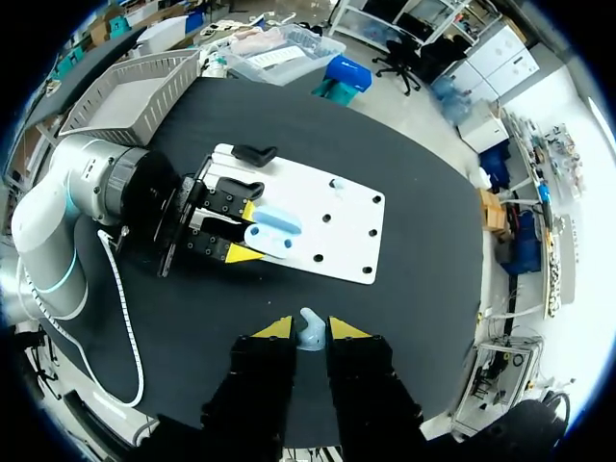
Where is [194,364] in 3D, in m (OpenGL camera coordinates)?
(-0.174, -0.182, -0.223)

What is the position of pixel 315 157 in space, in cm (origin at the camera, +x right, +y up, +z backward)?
(0.5, 14.4, -32.5)

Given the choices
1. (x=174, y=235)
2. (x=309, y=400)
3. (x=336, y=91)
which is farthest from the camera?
(x=336, y=91)

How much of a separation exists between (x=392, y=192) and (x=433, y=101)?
8.933 feet

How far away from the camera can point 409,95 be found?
1.678m

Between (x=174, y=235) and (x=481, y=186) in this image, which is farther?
(x=481, y=186)

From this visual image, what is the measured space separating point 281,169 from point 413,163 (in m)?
0.298

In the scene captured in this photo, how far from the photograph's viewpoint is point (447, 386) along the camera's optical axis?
0.333 metres

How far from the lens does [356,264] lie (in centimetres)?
30.3

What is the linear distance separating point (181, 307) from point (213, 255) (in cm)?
13.6

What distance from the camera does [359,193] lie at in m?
0.325

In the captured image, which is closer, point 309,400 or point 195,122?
point 309,400

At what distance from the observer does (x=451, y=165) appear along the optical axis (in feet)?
5.335

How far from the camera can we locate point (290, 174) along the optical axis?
0.298m

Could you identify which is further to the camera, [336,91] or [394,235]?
[336,91]

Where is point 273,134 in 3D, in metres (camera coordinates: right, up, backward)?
(-0.067, 0.187, -0.314)

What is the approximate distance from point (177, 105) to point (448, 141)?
96.59 inches

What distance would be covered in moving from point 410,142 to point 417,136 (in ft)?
5.090

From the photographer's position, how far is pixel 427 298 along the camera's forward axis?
1.121 ft

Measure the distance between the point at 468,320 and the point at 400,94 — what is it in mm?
2272

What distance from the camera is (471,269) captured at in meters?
0.397

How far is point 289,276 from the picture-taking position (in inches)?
11.09

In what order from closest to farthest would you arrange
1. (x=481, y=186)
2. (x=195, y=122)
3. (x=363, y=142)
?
(x=195, y=122) → (x=363, y=142) → (x=481, y=186)
